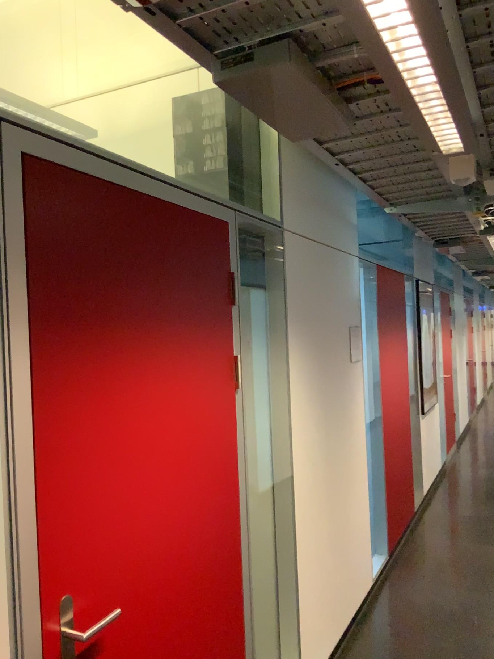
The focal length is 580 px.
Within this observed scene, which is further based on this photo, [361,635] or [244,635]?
[361,635]

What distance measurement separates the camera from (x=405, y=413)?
467 centimetres

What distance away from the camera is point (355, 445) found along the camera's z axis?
11.4 ft

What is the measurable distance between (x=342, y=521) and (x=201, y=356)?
69.6 inches

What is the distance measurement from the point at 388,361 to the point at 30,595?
11.3 feet

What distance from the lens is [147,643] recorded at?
155cm

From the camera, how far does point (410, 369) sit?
489cm

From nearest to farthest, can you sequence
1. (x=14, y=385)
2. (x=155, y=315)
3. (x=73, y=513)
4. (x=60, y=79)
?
(x=14, y=385) < (x=73, y=513) < (x=155, y=315) < (x=60, y=79)

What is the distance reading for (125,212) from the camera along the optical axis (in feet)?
5.04

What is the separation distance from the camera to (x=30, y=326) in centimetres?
121

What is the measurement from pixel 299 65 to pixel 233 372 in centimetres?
117

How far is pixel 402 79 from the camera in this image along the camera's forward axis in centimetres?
129

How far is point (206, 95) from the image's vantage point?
2.39 m

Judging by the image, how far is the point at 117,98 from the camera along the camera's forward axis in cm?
297

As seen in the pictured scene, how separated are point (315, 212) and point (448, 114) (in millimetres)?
1402

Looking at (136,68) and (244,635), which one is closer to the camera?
(244,635)

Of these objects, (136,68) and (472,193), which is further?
(136,68)

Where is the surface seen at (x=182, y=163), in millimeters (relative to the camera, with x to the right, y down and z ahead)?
(-266, -683, 2377)

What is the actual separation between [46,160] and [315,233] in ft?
6.03

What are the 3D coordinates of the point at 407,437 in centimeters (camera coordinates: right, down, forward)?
(132, 89, 475)

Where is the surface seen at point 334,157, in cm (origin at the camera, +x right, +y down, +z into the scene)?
(33, -65, 219)

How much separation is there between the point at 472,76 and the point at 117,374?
1.18 m

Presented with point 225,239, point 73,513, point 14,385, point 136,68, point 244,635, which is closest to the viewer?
point 14,385
